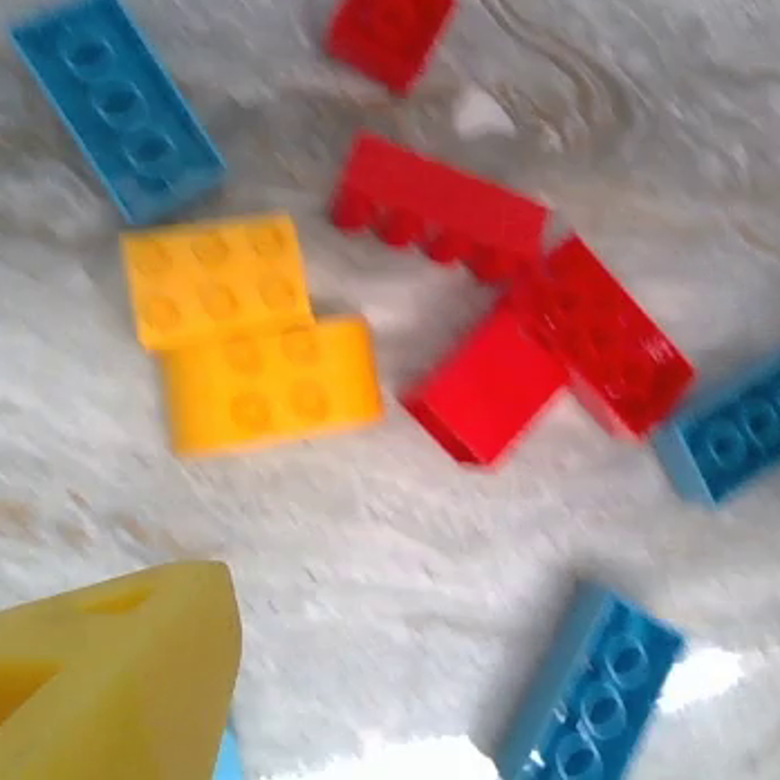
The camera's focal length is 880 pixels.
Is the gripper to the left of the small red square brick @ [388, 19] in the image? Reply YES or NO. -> NO
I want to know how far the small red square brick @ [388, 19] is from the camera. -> 28.0 centimetres
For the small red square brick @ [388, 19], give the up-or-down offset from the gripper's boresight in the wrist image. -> 2.6 centimetres up
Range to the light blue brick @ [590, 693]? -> 26.4 centimetres
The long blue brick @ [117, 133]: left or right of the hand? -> left
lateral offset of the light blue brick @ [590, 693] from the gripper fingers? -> 2.3 centimetres right
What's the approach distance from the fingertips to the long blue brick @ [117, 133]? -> 17.0 centimetres
